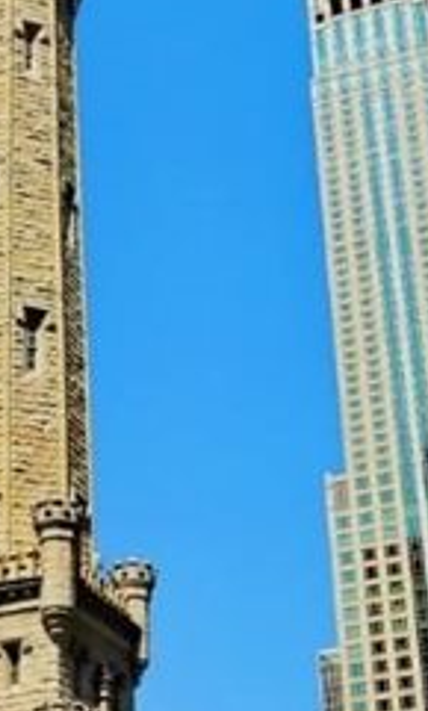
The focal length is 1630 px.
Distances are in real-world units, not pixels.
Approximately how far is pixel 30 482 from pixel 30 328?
5.10m

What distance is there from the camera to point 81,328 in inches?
1974

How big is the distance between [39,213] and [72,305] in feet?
9.77

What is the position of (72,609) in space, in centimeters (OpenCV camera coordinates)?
(-369, 662, 4223)

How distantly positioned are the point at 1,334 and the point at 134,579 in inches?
321

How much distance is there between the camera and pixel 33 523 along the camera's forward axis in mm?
44006

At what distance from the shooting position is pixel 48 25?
2116 inches

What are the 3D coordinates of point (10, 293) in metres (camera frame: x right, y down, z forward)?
(-5.98, -1.81, 47.93)

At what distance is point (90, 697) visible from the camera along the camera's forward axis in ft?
143

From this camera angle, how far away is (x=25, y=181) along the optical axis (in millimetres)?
50091

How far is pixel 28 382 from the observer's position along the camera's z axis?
4696 cm

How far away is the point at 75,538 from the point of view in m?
42.9

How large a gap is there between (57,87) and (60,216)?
5.07 metres

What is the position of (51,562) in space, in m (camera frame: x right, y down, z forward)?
(-4.26, 5.42, 42.56)

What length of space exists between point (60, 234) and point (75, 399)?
5.33m

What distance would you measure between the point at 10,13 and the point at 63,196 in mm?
6683

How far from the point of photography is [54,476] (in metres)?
45.7

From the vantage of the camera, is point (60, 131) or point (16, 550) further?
point (60, 131)

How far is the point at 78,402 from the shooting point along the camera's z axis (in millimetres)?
48410
